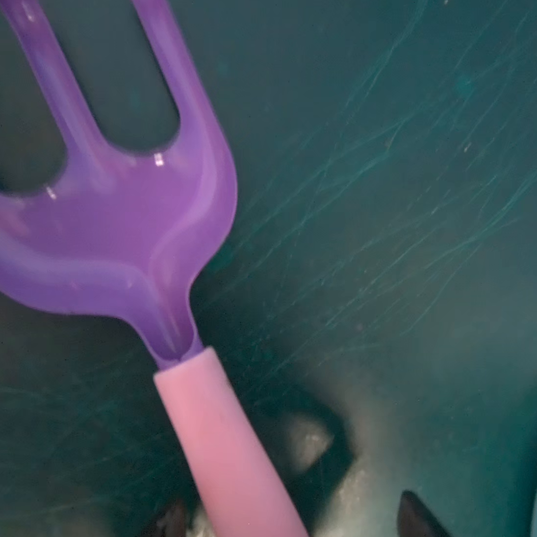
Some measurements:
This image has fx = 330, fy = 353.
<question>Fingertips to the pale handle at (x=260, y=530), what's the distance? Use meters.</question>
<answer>0.014m.</answer>
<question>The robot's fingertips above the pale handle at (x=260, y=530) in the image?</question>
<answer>Yes.</answer>
